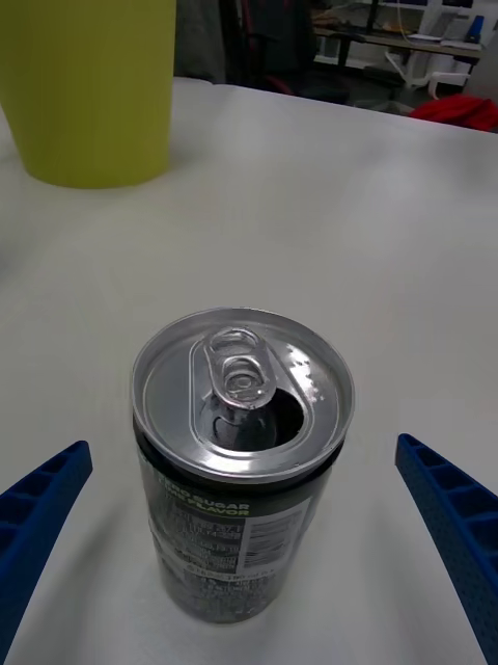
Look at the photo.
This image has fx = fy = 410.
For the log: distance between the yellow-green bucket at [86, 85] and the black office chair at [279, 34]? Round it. Measured point to point, the yellow-green bucket at [86, 85] and the black office chair at [279, 34] are 99 inches apart.
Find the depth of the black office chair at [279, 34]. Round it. Relative to the camera, the black office chair at [279, 34] sits at a depth of 92 inches.
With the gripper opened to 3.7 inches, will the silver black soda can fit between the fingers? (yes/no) yes
